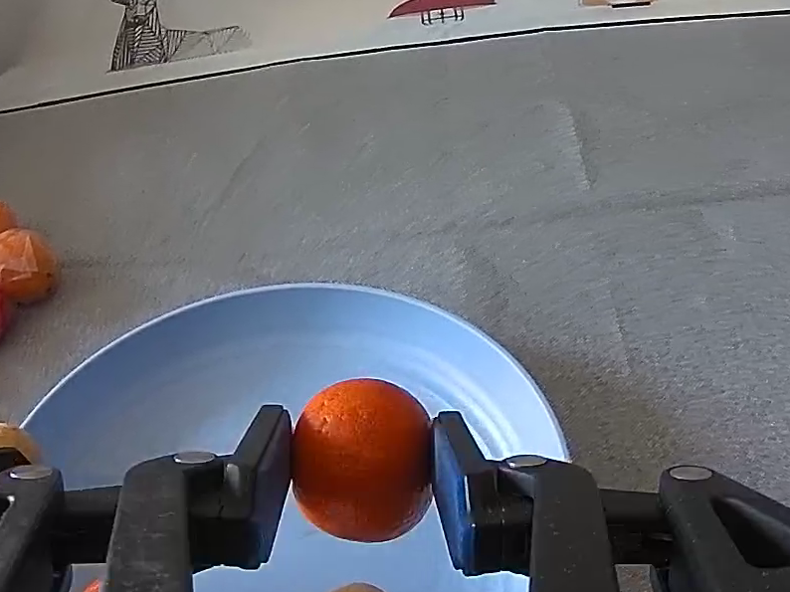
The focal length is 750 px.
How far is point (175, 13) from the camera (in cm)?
59.1
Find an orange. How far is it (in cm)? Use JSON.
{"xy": [362, 458], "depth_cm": 13.5}
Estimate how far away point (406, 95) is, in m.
0.45
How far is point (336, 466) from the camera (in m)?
0.14
